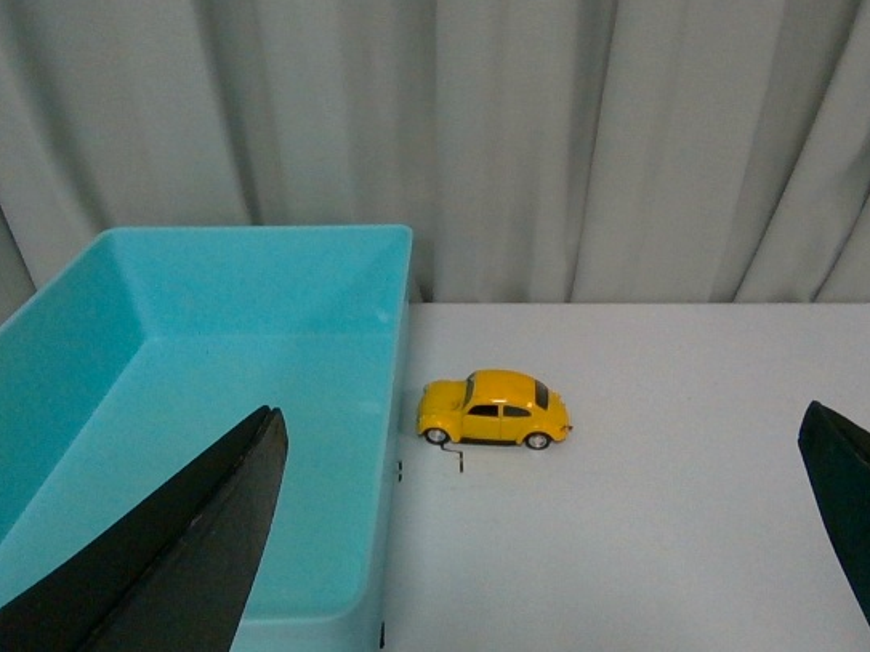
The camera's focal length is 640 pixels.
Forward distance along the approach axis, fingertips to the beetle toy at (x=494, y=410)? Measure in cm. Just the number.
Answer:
25.1
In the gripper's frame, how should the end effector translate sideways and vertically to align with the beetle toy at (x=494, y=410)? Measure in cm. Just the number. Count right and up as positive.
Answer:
(0.4, -22.4)
